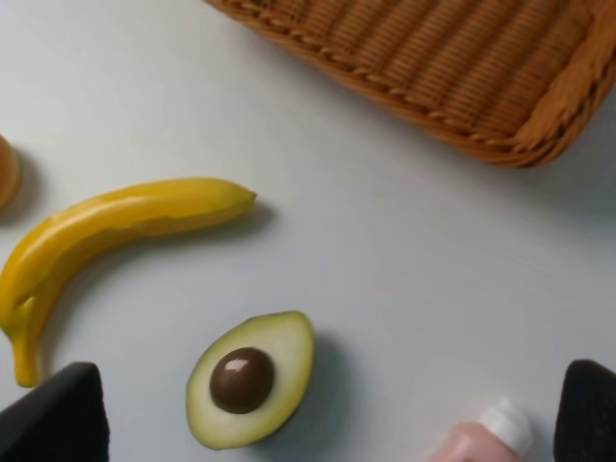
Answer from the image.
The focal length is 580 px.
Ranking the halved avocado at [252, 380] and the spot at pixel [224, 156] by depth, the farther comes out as the spot at pixel [224, 156].
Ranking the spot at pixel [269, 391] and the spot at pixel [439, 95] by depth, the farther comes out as the spot at pixel [439, 95].
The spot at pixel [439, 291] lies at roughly 14.2 inches from the camera.
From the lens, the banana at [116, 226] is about 14.1 inches away.
